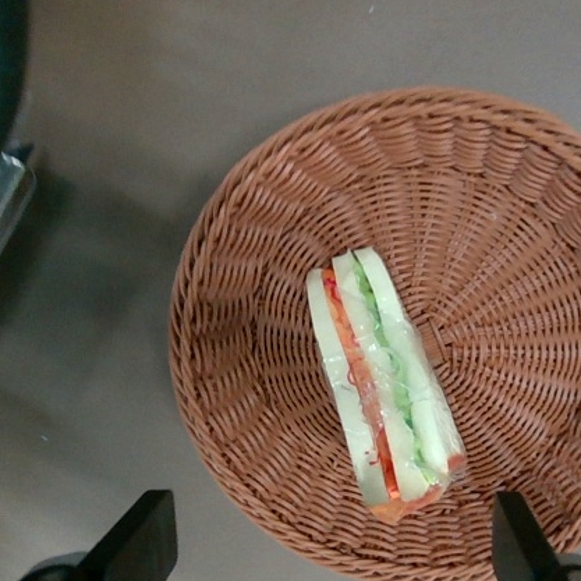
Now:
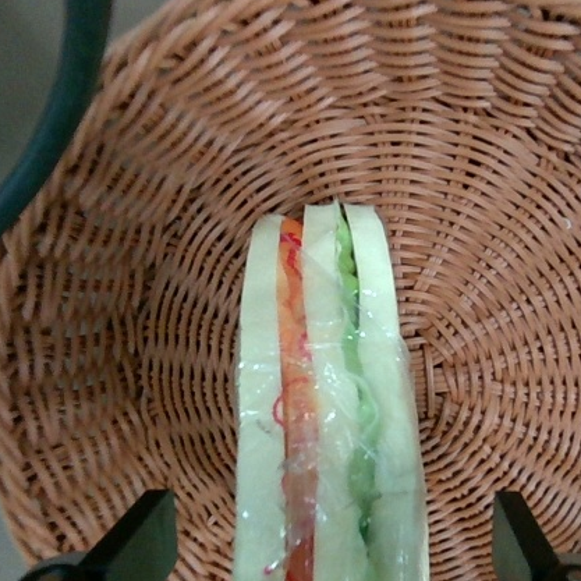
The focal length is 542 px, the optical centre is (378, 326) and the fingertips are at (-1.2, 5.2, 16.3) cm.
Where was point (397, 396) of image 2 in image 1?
[411, 352]
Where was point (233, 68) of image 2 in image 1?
[297, 171]
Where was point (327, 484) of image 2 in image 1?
[384, 404]
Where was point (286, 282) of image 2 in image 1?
[334, 308]
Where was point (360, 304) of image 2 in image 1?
[378, 308]
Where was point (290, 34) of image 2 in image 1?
[329, 151]
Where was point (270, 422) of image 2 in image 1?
[348, 385]
